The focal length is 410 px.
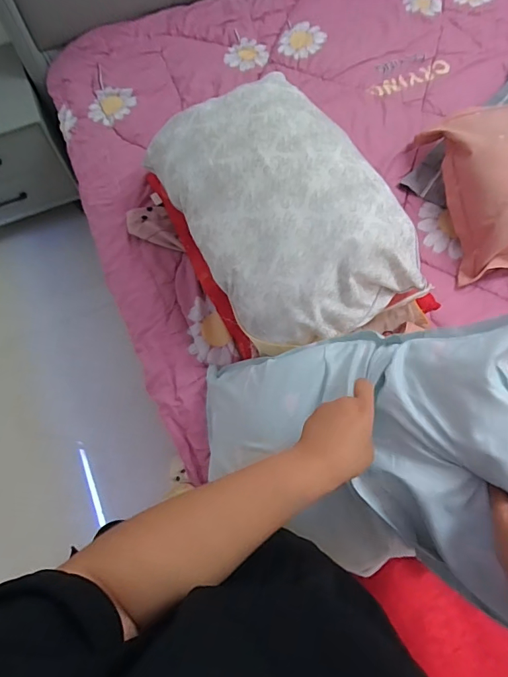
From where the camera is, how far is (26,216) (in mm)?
1509

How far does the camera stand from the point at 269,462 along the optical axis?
0.37 meters

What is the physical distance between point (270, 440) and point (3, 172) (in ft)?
4.17

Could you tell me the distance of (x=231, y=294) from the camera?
28.17 inches

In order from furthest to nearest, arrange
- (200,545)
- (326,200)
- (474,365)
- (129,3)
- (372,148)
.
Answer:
(129,3) → (372,148) → (326,200) → (474,365) → (200,545)

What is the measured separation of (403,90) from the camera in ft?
3.72

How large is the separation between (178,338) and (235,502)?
0.56m

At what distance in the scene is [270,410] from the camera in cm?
62.0

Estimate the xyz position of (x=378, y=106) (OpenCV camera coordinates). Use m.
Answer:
(0.332, -0.623, 1.110)

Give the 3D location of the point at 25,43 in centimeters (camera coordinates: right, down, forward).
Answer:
(-63.5, -82.0, 114.9)

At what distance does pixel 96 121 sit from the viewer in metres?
1.08

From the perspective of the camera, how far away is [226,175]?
2.338 feet

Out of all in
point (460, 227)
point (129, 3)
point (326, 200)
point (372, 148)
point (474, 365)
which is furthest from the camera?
point (129, 3)

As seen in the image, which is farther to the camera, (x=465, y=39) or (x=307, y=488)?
(x=465, y=39)

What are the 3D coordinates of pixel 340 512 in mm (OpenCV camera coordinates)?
(115, 229, 546)

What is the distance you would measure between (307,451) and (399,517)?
16.1 cm

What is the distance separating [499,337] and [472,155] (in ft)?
2.06

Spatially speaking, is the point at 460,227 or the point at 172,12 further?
the point at 172,12

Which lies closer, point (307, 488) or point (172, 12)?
point (307, 488)

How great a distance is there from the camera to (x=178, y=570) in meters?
0.31

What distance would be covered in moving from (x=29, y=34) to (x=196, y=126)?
0.77m

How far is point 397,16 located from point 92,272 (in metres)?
1.44

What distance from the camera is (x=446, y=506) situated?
1.386ft
